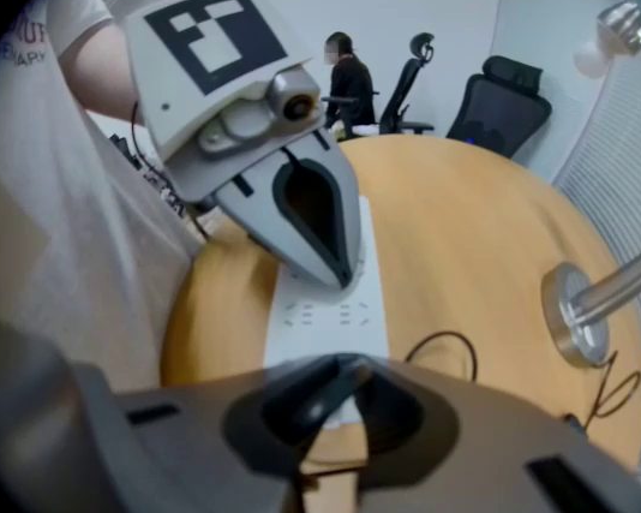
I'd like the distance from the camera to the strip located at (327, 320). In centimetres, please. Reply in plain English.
Maybe 13 centimetres.
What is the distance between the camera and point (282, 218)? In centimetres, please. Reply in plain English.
Estimated at 11 centimetres.
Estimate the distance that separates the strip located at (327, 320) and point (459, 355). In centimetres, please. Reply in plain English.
13 centimetres
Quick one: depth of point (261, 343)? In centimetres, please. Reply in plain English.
Roughly 16 centimetres.
